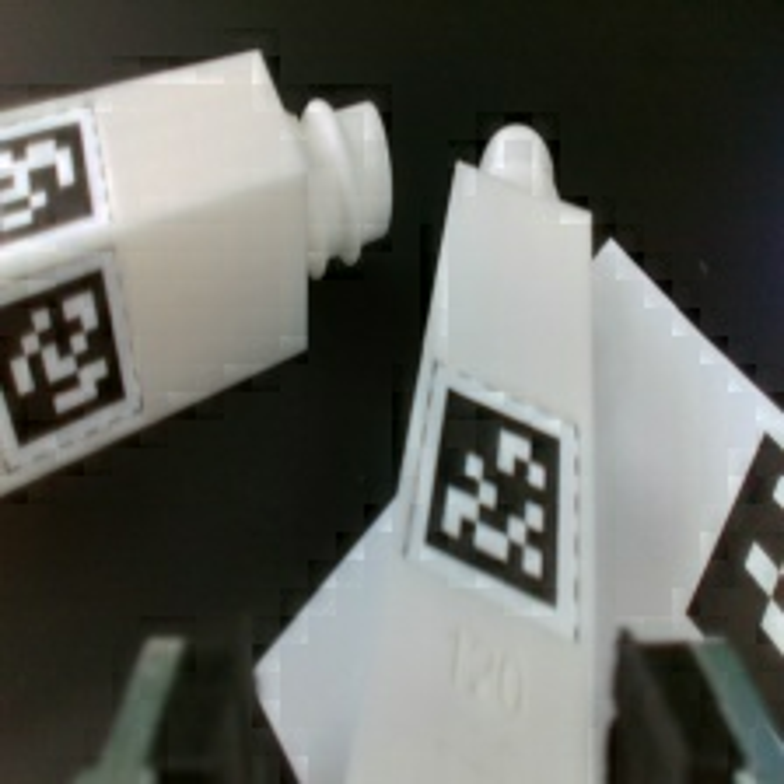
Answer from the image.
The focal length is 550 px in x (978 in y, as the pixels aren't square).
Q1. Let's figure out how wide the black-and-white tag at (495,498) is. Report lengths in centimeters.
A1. 2.5 centimeters

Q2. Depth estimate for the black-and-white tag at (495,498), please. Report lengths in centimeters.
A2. 8.7 centimeters

